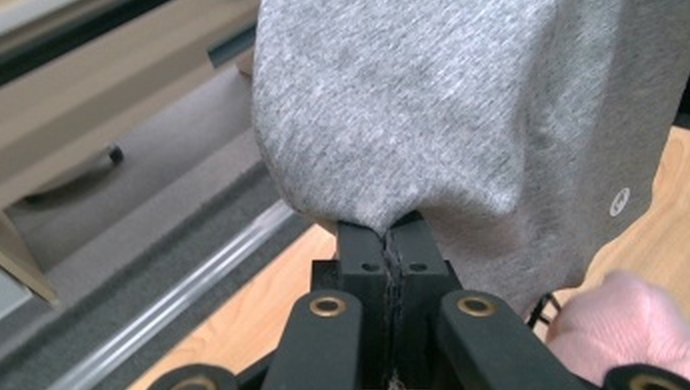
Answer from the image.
[request] Give me the depth of point 101,35. Tell me briefly.
[reply] I'd say 773 millimeters.
[request] Say the depth of point 209,273. Tell me briefly.
[reply] 1211 millimeters, roughly.
[request] Depth-wise, which is further back, point 91,101 or point 359,1? Tell me briefly.
[reply] Point 91,101 is the farther one.
[request] Tell me: point 505,139 or point 137,107, which is nearer the camera? Tell me briefly.
[reply] Point 505,139 is in front.
[request] Estimate depth: point 487,199. Tell me briefly.
[reply] I'd estimate 101 millimeters.
[request] Roughly how far is point 209,273 from point 359,1 in the actual scene? Tell me briefly.
[reply] My estimate is 1210 millimeters.
